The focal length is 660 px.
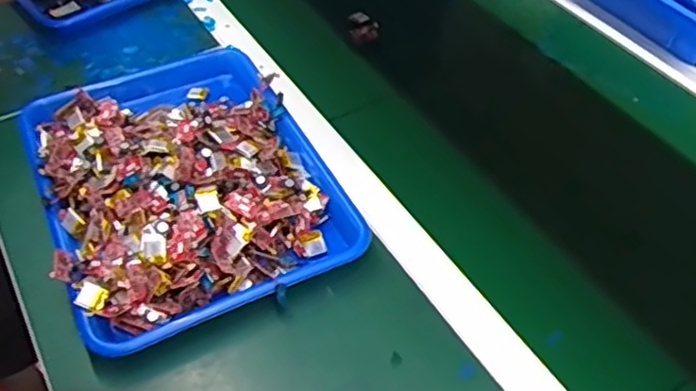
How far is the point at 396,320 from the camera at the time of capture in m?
0.547

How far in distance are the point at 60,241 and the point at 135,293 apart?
96mm

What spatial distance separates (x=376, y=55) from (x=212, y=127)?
1.438m

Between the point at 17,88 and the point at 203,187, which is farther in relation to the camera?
the point at 17,88

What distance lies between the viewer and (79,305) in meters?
0.514

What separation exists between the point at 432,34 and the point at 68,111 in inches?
59.91

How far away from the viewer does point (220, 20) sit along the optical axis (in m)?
0.832

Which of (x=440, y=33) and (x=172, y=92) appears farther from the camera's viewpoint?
(x=440, y=33)

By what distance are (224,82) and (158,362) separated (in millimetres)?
344

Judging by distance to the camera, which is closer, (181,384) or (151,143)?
(181,384)

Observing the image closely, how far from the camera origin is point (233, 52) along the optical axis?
74.1 centimetres

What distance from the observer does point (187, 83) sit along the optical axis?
734mm

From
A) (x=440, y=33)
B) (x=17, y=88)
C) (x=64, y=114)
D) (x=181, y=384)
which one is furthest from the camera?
(x=440, y=33)

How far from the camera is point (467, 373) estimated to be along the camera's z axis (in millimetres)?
517

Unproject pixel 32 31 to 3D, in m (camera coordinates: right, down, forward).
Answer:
(-0.376, -0.195, 0.788)

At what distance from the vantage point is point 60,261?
0.532 metres

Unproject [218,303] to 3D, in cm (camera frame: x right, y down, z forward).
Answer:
(-10.3, 8.6, 52.6)

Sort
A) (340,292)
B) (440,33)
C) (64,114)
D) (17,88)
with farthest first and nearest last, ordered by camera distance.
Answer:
(440,33) → (17,88) → (64,114) → (340,292)

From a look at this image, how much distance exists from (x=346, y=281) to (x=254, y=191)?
11.1cm

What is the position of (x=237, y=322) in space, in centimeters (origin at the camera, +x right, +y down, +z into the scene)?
(-9.1, 10.4, 54.4)

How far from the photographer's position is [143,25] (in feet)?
2.694

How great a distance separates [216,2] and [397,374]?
0.548 m

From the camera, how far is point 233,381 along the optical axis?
20.46 inches
